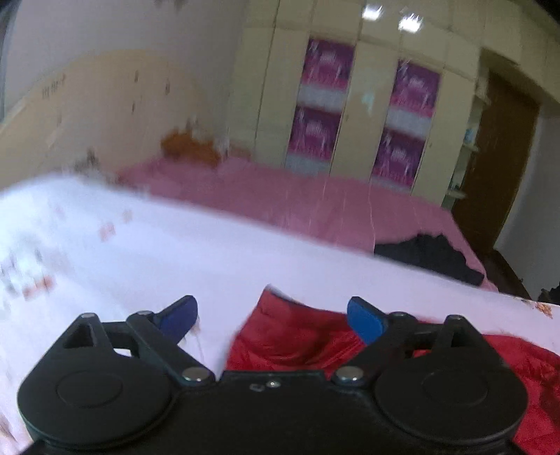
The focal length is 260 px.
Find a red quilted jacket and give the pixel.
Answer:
(308,335)

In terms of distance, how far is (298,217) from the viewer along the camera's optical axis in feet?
3.470

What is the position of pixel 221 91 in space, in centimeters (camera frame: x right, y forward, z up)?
(-41.1, 180.5, 115.9)

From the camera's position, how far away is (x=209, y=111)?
173.2 cm

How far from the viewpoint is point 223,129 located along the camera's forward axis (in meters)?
2.030

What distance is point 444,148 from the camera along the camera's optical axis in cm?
174.4

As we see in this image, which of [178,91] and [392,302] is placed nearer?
[392,302]

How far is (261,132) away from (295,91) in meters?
0.440

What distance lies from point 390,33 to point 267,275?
2.166 meters

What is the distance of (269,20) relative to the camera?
1547mm

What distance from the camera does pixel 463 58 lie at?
1304 millimetres

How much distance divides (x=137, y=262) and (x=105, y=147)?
969 mm

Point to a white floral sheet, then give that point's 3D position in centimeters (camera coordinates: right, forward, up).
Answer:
(174, 251), at (-12.9, 32.7, -1.9)

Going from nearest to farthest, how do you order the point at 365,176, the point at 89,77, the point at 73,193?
the point at 73,193
the point at 89,77
the point at 365,176

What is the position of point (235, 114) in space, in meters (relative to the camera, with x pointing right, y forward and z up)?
(-0.317, 1.997, 1.032)

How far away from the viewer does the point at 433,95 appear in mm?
1563

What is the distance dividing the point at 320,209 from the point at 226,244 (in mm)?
857

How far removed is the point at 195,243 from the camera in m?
0.349

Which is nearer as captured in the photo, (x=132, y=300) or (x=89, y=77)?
(x=132, y=300)
